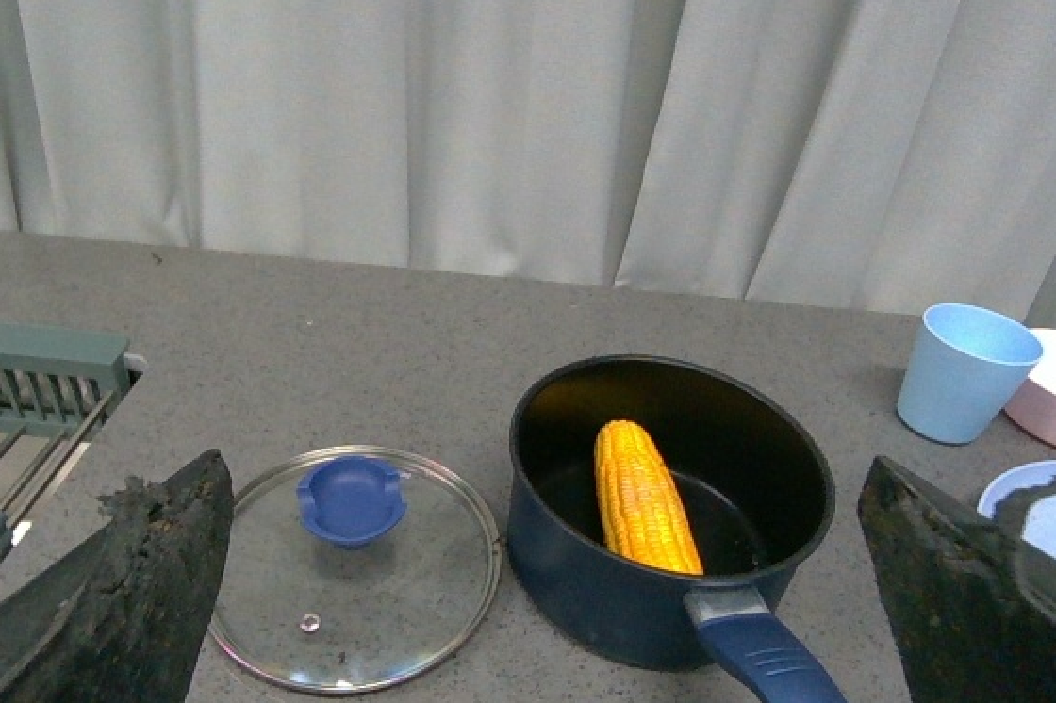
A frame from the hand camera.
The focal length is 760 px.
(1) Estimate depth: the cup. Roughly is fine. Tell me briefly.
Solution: I'd say 51 cm.
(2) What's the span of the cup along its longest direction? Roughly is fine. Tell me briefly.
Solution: Best guess, 10 cm.
